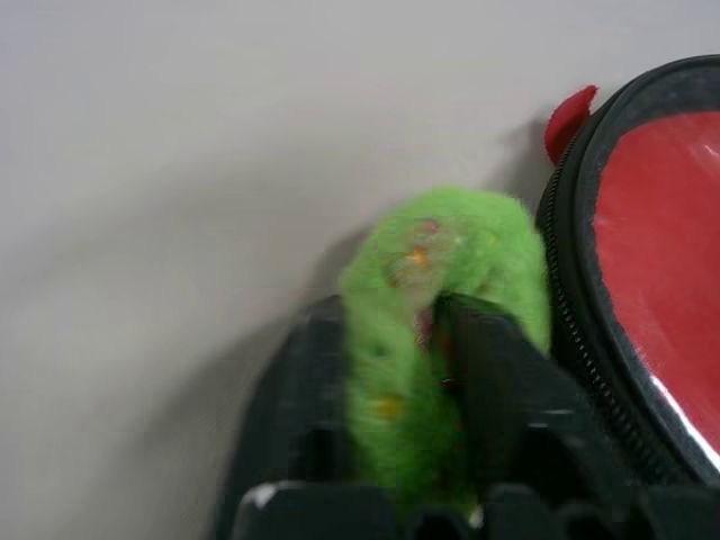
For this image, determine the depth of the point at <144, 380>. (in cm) 9.3 cm
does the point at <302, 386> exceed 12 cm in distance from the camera no
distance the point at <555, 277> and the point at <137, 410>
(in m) 0.094 m
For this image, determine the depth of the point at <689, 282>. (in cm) 12.1 cm
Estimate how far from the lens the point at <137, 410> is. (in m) 0.090 m
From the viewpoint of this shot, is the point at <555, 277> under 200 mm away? yes
